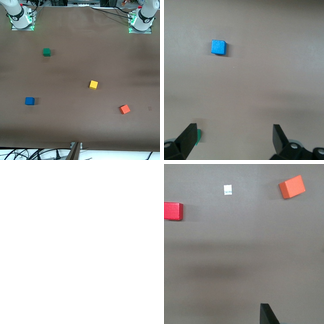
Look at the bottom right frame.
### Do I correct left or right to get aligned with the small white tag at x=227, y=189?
right

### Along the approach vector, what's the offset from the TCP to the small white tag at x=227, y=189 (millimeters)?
376 mm

